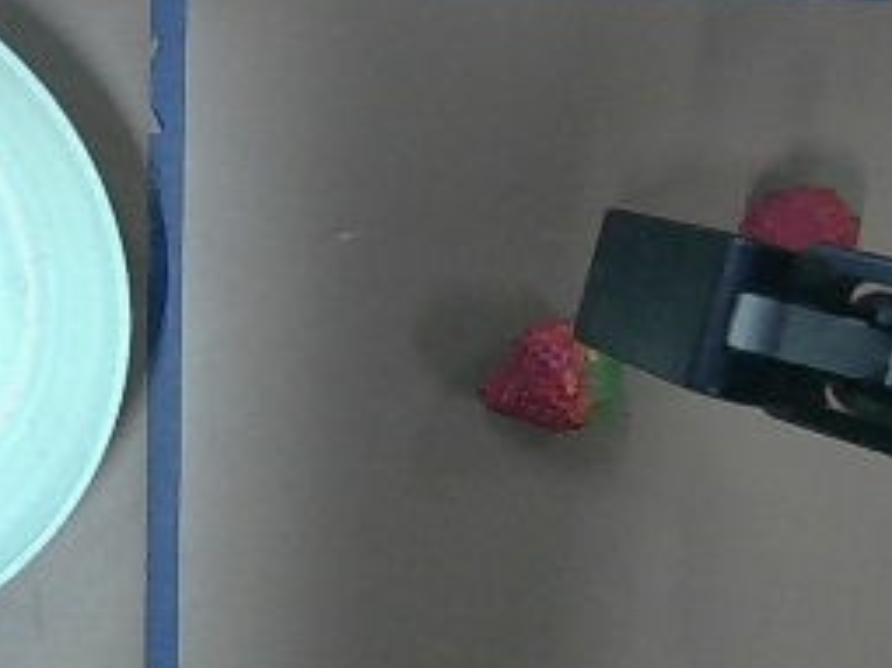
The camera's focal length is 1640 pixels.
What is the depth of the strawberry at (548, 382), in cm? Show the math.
Real size: about 2.9 cm
Endpoints: (511, 348), (589, 419)
Apparent size = sqrt((589 - 511)^2 + (419 - 348)^2) = 105 px
Distance from the camera = focal length * real size / apparent size = 1640 * 2.9 / 105 = 45.3 cm
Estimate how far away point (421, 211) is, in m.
0.451
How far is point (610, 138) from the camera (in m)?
0.447
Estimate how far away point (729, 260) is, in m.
0.279
